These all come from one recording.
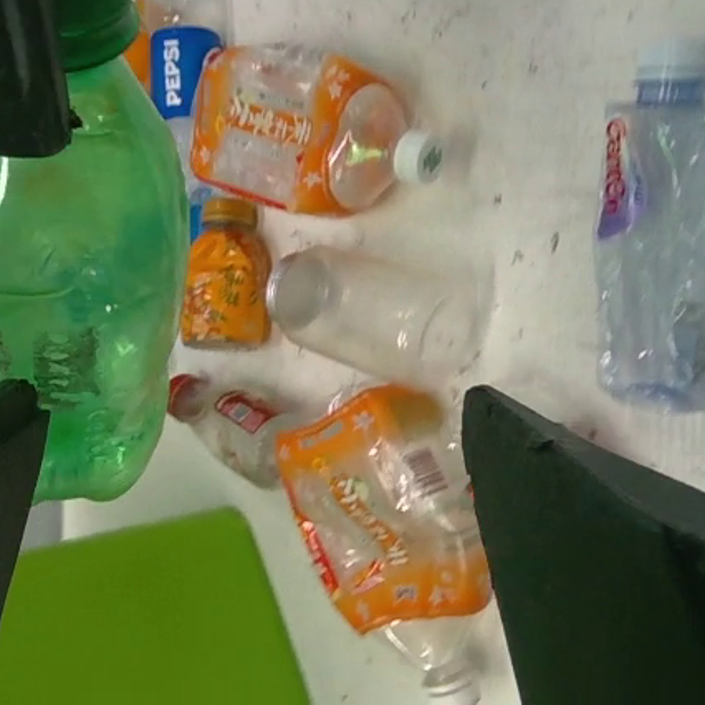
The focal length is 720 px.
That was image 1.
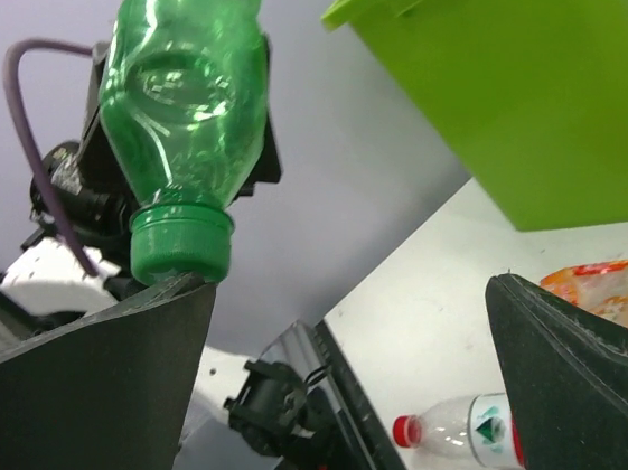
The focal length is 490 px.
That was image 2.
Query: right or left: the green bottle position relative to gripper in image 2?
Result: Left
